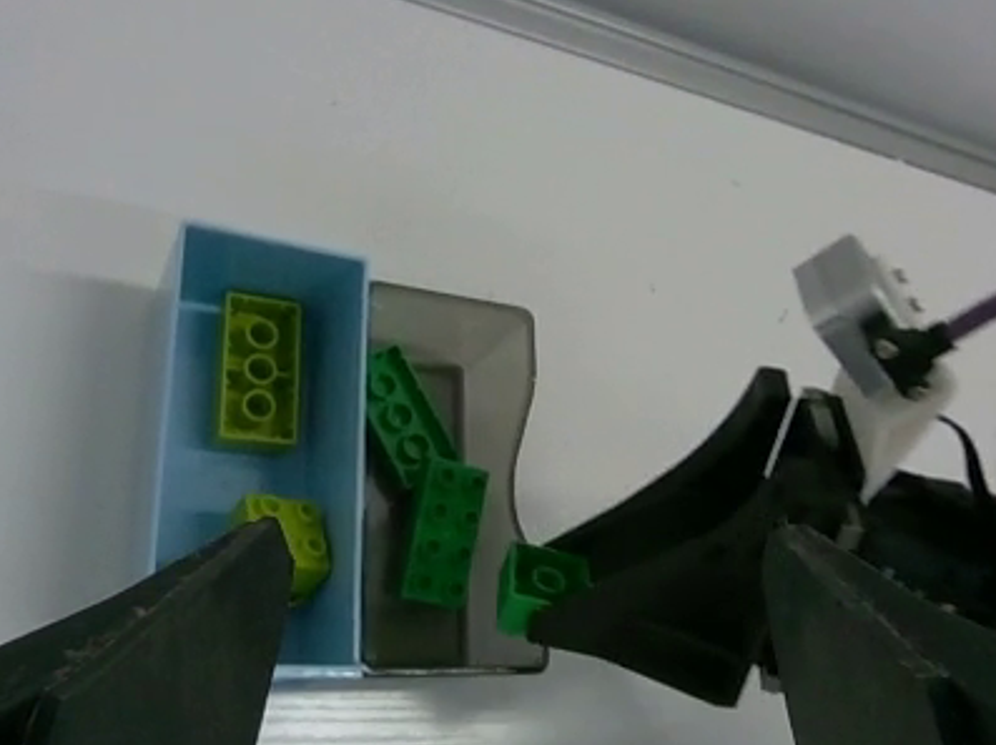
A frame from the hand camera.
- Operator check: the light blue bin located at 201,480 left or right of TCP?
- Left.
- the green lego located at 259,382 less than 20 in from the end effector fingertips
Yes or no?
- Yes.
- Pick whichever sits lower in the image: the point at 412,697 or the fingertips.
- The point at 412,697.
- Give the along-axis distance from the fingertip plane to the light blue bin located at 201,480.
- 16.3 cm.
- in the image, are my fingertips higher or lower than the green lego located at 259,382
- Lower.
